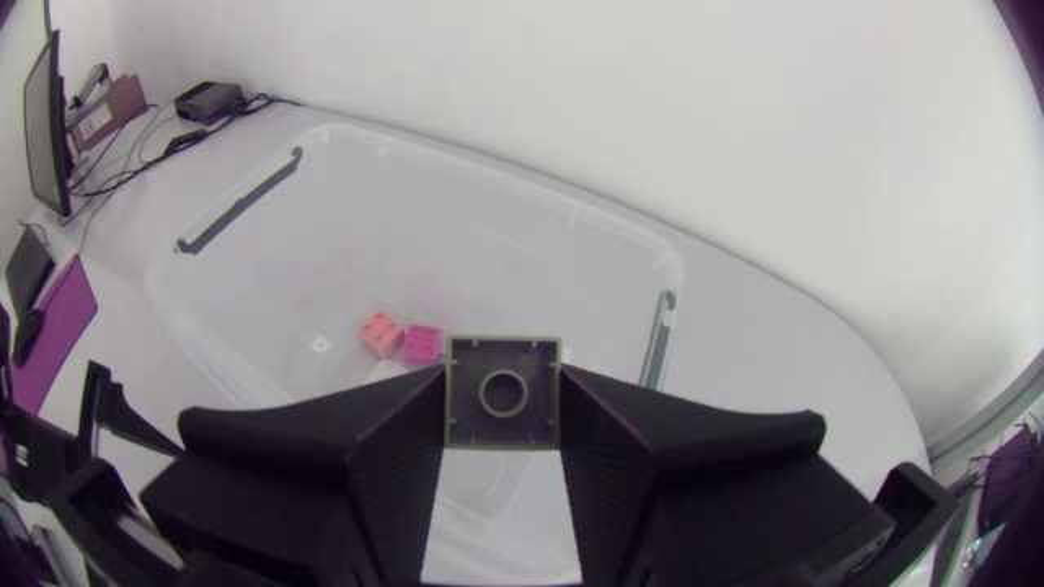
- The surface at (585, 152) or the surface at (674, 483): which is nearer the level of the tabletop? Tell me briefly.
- It's the surface at (585, 152).
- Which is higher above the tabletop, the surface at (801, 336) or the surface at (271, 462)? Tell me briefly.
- The surface at (271, 462) is higher.
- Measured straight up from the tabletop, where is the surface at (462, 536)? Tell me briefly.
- It's 0 mm up.
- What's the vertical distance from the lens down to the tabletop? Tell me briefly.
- It's 311 mm up.
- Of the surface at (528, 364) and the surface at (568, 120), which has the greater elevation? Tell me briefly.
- The surface at (528, 364) is higher.
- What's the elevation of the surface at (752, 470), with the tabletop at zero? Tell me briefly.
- Its height is 272 mm.
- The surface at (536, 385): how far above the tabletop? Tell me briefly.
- Its height is 221 mm.
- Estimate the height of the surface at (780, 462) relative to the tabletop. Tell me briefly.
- It's 273 mm up.
